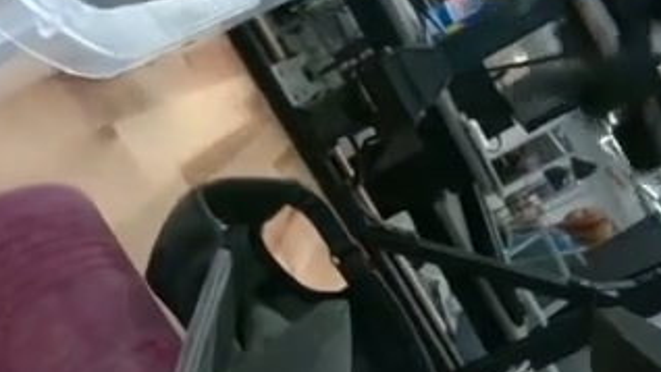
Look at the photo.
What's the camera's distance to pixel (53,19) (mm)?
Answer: 136 mm
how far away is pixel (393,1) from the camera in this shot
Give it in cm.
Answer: 146.3 cm
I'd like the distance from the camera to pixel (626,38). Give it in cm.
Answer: 35.1 cm
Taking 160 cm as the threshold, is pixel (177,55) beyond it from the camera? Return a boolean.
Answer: False
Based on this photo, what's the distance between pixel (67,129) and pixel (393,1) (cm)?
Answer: 112.0 cm
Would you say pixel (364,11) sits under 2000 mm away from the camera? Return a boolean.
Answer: True
